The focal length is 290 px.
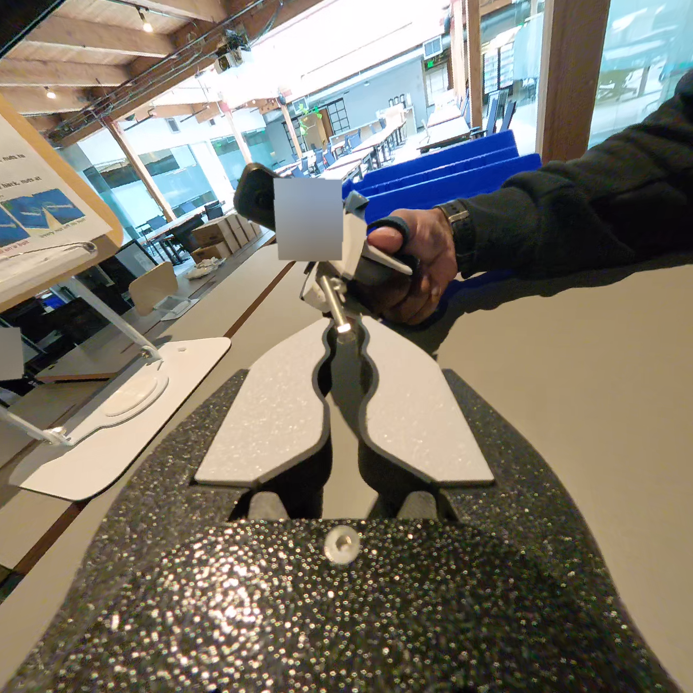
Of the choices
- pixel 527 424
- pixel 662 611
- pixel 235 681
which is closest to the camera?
pixel 235 681

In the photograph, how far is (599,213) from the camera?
265 mm

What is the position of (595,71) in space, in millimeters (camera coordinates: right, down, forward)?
(983, -1089, 1158)

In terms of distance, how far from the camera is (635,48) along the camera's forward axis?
9.758ft

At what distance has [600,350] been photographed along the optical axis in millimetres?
218

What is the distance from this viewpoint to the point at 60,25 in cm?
367.7

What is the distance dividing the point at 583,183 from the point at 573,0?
1506mm

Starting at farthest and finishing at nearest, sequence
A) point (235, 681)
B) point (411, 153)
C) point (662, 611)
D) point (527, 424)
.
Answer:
1. point (411, 153)
2. point (527, 424)
3. point (662, 611)
4. point (235, 681)

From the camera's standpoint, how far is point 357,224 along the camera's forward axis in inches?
7.15

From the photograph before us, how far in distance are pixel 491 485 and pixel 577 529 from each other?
1.6 cm

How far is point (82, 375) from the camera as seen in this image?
1517 millimetres

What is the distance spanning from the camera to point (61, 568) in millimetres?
208

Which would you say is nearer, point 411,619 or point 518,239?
point 411,619

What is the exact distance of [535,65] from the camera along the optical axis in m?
3.86

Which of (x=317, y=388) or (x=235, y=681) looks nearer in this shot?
(x=235, y=681)

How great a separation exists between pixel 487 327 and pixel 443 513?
0.808 feet

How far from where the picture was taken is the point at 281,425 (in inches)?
3.01

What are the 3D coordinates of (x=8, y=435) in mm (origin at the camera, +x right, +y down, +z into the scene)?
(-1484, 387, 1286)

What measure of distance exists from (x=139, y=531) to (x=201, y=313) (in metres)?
0.53

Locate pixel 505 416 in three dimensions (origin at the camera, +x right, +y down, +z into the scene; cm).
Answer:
(10.8, 4.7, 20.0)

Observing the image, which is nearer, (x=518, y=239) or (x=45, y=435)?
(x=518, y=239)

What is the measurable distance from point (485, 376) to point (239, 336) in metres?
0.32

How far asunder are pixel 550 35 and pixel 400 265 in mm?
1699
